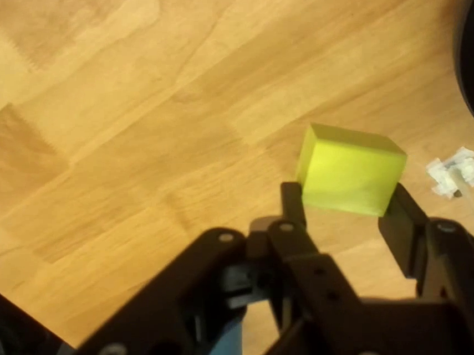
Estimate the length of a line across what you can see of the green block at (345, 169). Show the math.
Physical size ≈ 3.9 cm
Edge pixels: (298, 161), (398, 179)
Apparent size = √((398 - 298)² + (179 - 161)²) = 102 px
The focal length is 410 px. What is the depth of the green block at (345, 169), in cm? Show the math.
Distance = focal length × physical size / apparent size = 410 × 3.9 / 102 = 15.7 cm
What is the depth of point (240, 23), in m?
0.31
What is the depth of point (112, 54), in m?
0.34
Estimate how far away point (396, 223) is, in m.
0.15
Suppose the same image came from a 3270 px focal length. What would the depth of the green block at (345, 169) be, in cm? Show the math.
Distance = focal length × physical size / apparent size = 3270 × 3.9 / 102 = 125.0 cm
